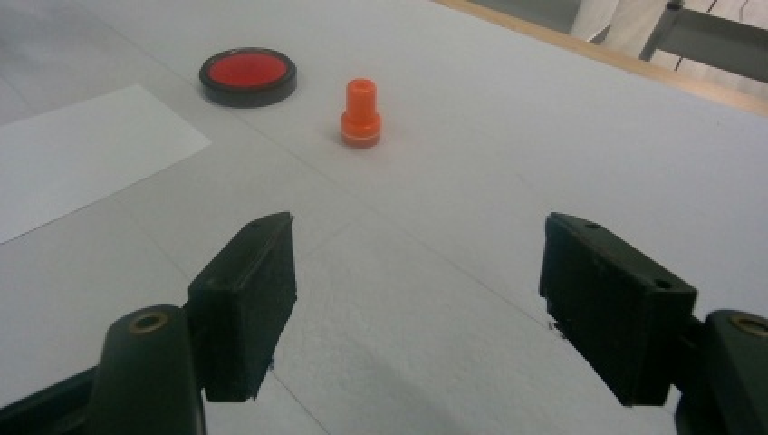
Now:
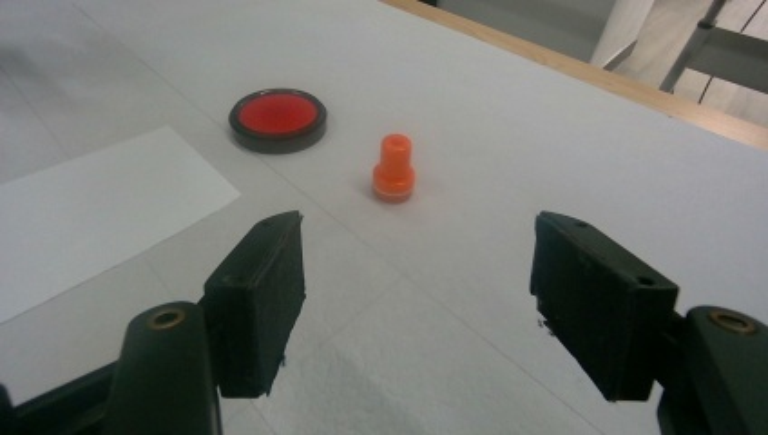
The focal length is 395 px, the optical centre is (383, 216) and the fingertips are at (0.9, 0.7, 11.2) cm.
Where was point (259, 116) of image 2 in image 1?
[229, 72]
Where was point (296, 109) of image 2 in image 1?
[265, 66]
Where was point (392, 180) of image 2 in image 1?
[358, 124]
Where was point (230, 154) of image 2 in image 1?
[201, 108]
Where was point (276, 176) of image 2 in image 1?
[246, 127]
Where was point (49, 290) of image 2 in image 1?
[19, 231]
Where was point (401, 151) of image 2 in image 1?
[365, 94]
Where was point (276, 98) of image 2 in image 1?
[245, 56]
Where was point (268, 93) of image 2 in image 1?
[238, 52]
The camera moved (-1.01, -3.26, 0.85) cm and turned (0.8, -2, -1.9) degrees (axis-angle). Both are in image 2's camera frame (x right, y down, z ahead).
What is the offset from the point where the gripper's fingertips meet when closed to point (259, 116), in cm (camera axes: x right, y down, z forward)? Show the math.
In image 1: (229, 72)
Lens distortion: small
Corrected for the turn = (229, 72) rotated by (-0.8, 2, 1.9) degrees = (250, 75)
Shift in y = 75 - 116 = -41 px
Pixels from centre = 75 - 216 = -141 px
Depth = (focal length × move down - pixels from centre × move ahead) / shift = (395 × (-3.26) - (-141) × 0.85) / (-41) = (-1287.7 - (-119.85)) / (-41) = -1167.85 / (-41) = 28.5 cm
Right of the camera = (x - centre x) × depth / focal length = (259 - 383) × 28.5 / 395 = -8.9 cm
Down from the camera = (y - centre y) × depth / focal length = (116 - 216) × 28.5 / 395 = -7.2 cm
Offset = (right, down, depth) - fingertips = (-8.9, -7.2, 28.5) - (0.9, 0.7, 11.2) = (-9.8, -7.9, 17.3) cm
Would the fingertips close on that exact spot? no
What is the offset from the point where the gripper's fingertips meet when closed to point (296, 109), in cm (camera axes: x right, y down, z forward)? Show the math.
In image 1: (265, 66)
Lens distortion: small
Corrected for the turn = (265, 66) rotated by (-0.8, 2, 1.9) degrees = (285, 70)
Shift in y = 70 - 109 = -39 px
Pixels from centre = 70 - 216 = -146 px
Depth = (focal length × move down - pixels from centre × move ahead) / shift = (395 × (-3.26) - (-146) × 0.85) / (-39) = (-1287.7 - (-124.1)) / (-39) = -1163.6 / (-39) = 29.8 cm
Right of the camera = (x - centre x) × depth / focal length = (296 - 383) × 29.8 / 395 = -6.6 cm
Down from the camera = (y - centre y) × depth / focal length = (109 - 216) × 29.8 / 395 = -8.1 cm
Offset = (right, down, depth) - fingertips = (-6.6, -8.1, 29.8) - (0.9, 0.7, 11.2) = (-7.5, -8.8, 18.6) cm
Would the fingertips close on that exact spot? no
